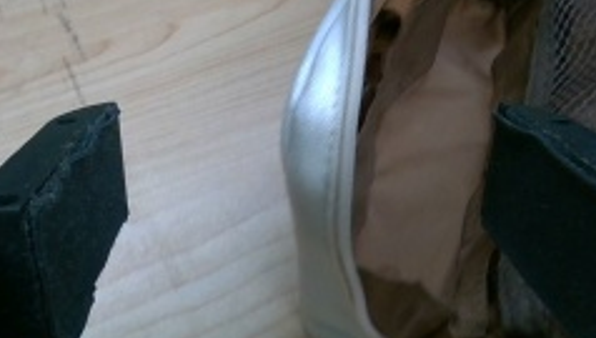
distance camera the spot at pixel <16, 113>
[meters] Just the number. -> 0.22
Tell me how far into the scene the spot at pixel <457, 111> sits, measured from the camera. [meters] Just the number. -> 0.25
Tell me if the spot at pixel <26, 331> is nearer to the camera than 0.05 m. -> no
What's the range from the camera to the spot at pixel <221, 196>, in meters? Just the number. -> 0.21
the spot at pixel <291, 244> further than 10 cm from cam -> yes
